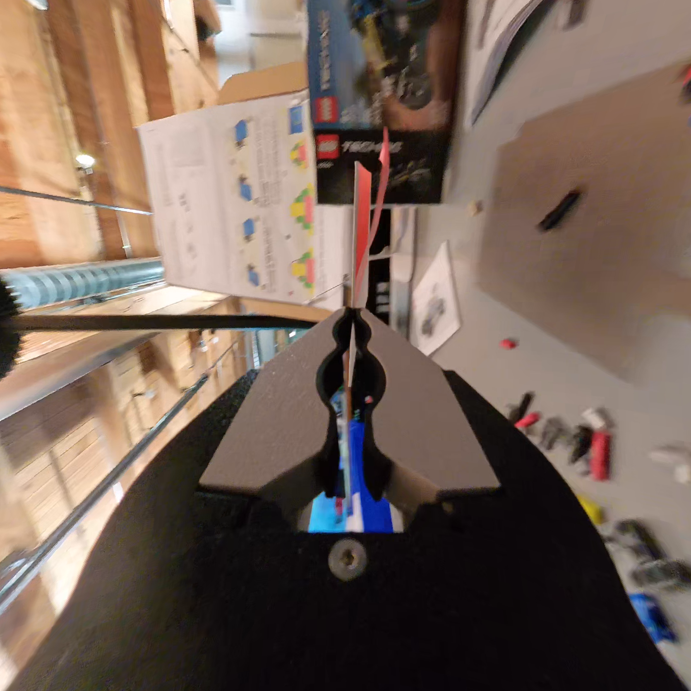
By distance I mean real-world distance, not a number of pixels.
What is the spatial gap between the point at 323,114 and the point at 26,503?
3842 mm

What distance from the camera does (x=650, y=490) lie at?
125 millimetres

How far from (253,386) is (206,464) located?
26mm

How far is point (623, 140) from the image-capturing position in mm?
131

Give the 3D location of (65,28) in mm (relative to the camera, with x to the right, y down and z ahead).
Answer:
(-2796, -3171, 3159)

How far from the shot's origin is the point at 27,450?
2666 mm

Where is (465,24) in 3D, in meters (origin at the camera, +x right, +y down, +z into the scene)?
(0.109, -0.291, 0.280)

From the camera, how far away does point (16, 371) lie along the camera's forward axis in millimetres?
1932

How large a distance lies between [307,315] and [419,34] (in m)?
0.350

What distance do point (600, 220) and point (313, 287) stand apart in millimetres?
381

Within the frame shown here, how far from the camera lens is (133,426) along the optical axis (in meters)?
4.030

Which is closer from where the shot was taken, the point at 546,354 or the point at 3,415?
the point at 546,354

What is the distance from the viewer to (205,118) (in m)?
0.475

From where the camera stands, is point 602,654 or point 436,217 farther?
point 436,217

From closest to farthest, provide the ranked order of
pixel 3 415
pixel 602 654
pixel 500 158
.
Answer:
pixel 602 654
pixel 500 158
pixel 3 415

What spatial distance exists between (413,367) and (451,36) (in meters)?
0.351

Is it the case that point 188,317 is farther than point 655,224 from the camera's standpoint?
Yes

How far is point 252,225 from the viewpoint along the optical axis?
498 mm

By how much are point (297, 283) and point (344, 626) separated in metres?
0.479

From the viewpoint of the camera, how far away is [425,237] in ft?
1.355

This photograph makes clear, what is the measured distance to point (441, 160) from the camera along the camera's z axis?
0.322 m

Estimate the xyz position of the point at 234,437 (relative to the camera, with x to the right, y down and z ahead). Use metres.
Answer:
(-0.027, 0.022, 0.076)

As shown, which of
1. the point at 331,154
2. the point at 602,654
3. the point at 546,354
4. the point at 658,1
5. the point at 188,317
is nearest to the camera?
the point at 602,654
